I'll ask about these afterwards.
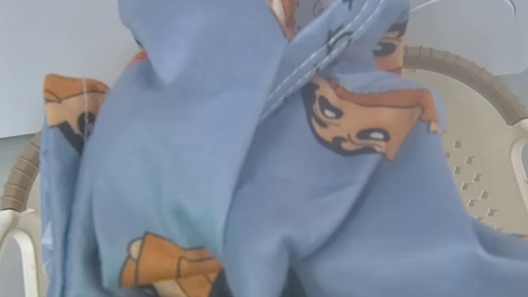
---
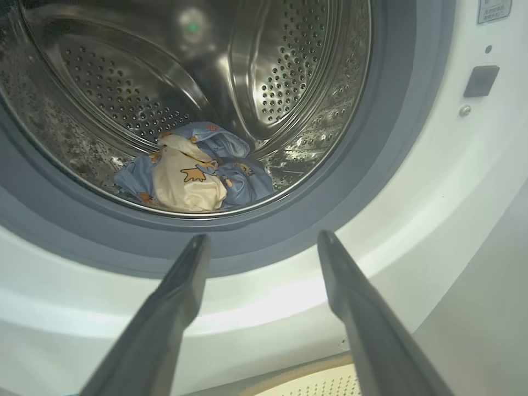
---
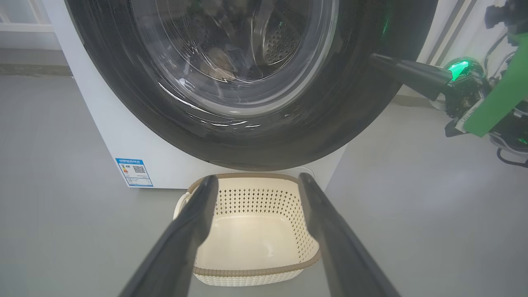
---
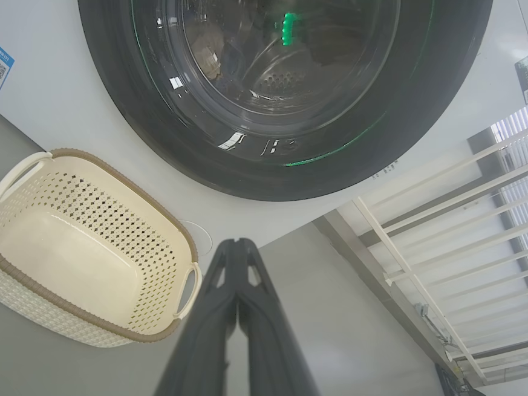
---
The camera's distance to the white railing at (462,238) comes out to 61 inches.
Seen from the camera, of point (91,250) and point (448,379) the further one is point (448,379).
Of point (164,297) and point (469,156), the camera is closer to point (164,297).
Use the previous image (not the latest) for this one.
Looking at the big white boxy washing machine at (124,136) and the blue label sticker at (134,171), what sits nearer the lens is the big white boxy washing machine.
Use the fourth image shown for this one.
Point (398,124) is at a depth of 15 inches.
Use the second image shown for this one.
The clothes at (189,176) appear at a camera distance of 13 inches.
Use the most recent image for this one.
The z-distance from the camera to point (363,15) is 14 inches.
